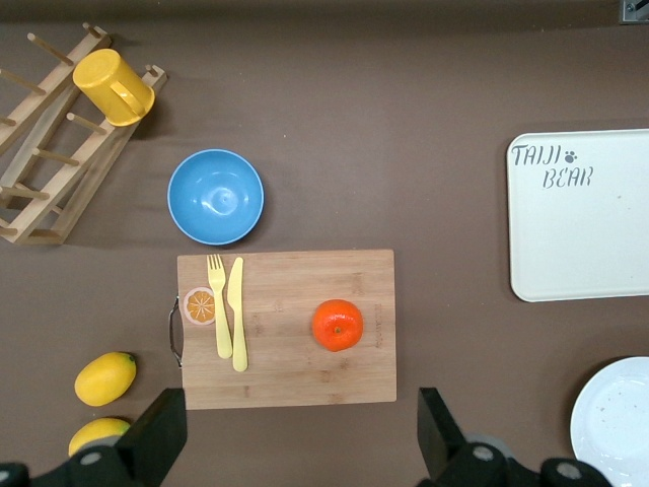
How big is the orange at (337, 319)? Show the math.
True span ≈ 7.2 cm
Edge pixels: (337, 299), (337, 350)
Span in the image = 350 - 299 = 51 px
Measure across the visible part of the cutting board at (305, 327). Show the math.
True span ≈ 32.4 cm
Edge pixels: (183, 332), (394, 325)
Span in the image = sqrt((394 - 183)^2 + (332 - 325)^2) = 211 px
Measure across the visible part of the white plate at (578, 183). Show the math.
True span ≈ 26.6 cm
Edge pixels: (577, 132), (583, 297)
Span in the image = sqrt((583 - 577)^2 + (297 - 132)^2) = 165 px
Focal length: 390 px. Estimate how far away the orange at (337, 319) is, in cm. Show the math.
Distance from the camera = focal length * true span / span in the image = 390 * 7.2 / 51 = 55.1 cm
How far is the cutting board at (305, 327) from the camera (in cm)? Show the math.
Distance from the camera = focal length * true span / span in the image = 390 * 32.4 / 211 = 59.9 cm
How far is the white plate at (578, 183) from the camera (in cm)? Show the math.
Distance from the camera = focal length * true span / span in the image = 390 * 26.6 / 165 = 62.9 cm
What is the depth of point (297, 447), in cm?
62.1
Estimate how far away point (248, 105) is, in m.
0.608
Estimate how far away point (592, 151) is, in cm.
62.5
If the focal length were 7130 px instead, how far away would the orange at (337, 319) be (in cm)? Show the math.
Distance from the camera = focal length * true span / span in the image = 7130 * 7.2 / 51 = 1006.6 cm
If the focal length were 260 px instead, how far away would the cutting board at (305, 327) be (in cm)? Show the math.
Distance from the camera = focal length * true span / span in the image = 260 * 32.4 / 211 = 39.9 cm
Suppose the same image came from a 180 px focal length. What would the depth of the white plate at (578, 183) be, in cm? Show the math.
Distance from the camera = focal length * true span / span in the image = 180 * 26.6 / 165 = 29.0 cm
